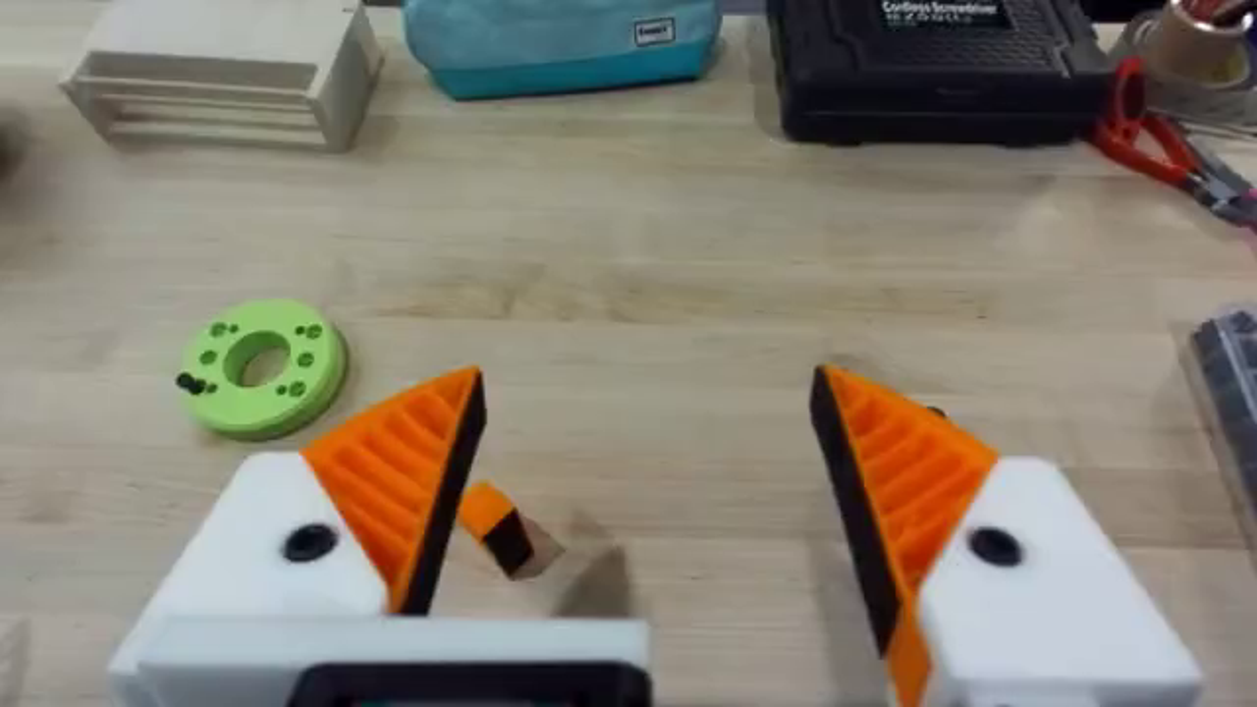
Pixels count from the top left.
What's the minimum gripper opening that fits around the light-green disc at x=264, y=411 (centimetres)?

~9.1 centimetres.

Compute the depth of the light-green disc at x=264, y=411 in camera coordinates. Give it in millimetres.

~405 millimetres.

